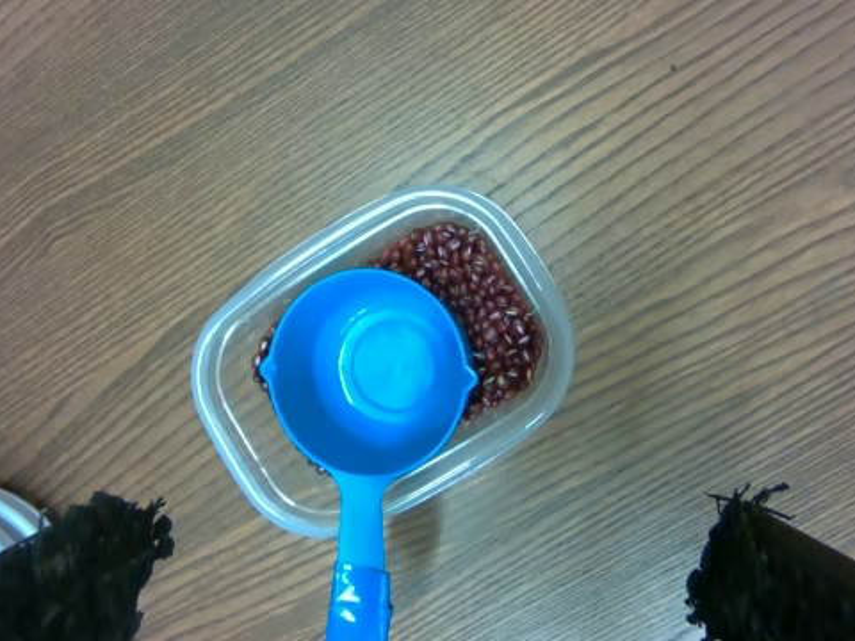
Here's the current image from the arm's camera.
The separation between the fingertips and the blue scoop measures eighteen centimetres.
